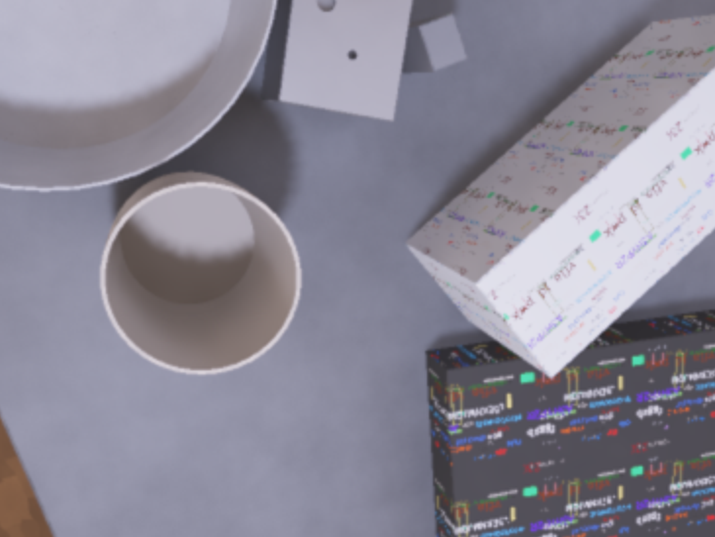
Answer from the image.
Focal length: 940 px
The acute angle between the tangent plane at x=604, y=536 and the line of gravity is 90°.
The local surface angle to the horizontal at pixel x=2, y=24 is 0°.
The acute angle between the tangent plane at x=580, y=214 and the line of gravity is 90°.
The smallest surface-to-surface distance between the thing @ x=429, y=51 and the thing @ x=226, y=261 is 10.5 cm.
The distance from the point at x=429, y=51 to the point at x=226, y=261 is 15.7 cm.
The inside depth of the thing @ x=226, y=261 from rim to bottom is 11.0 cm.
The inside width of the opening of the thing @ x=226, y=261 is 7.9 cm.
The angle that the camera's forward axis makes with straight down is 17°.
